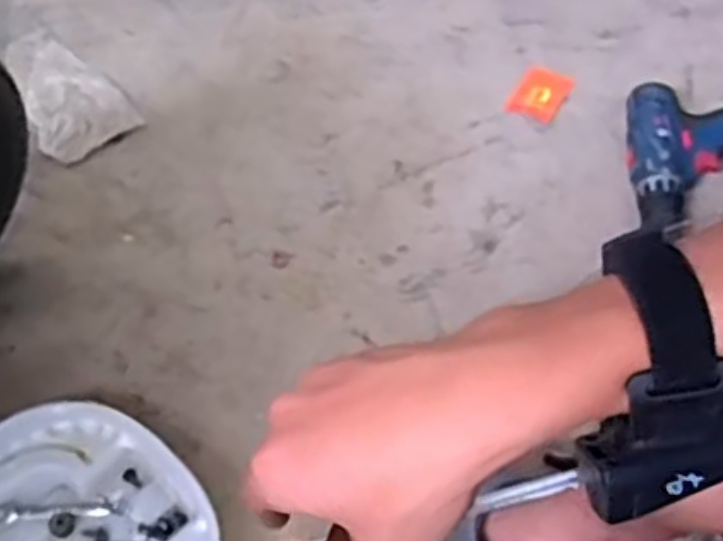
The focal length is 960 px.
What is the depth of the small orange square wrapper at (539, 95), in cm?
100.4
